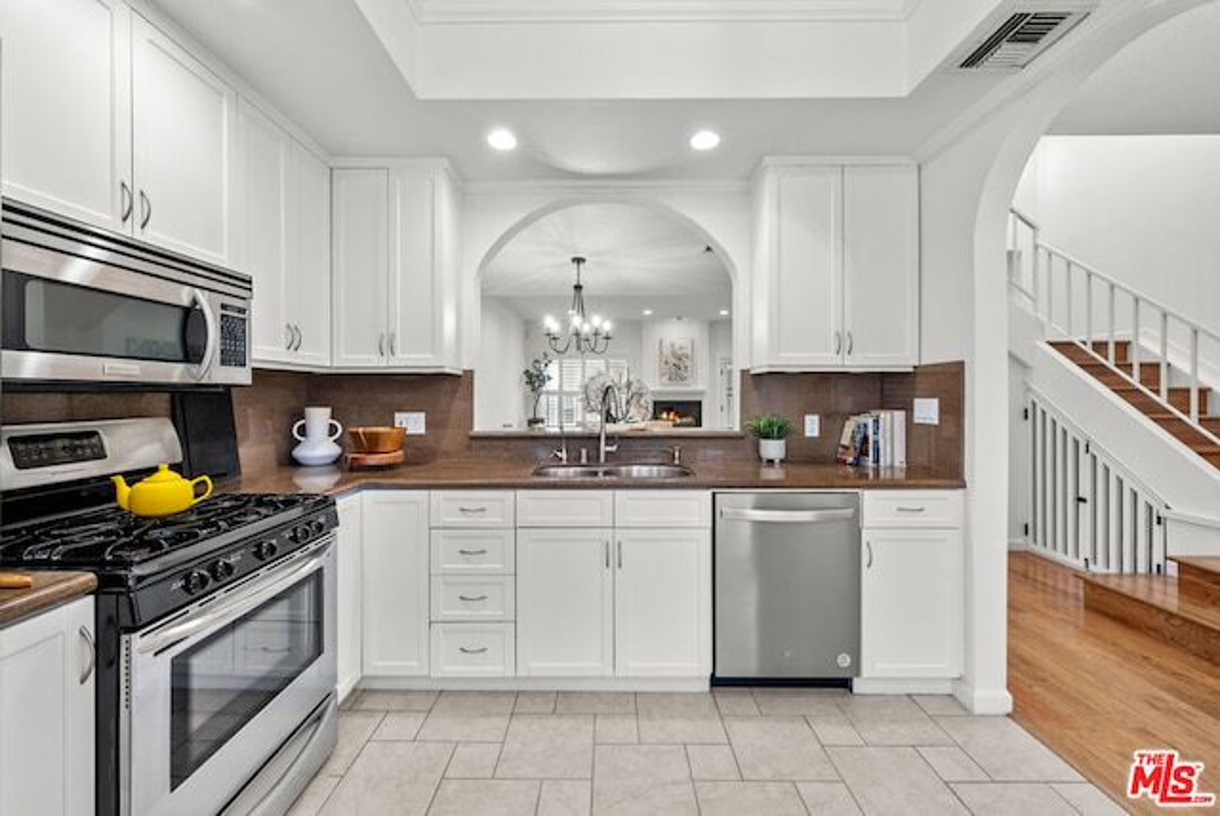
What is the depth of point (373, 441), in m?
2.967
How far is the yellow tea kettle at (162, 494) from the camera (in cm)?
166.2
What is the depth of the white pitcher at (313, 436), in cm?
307.6
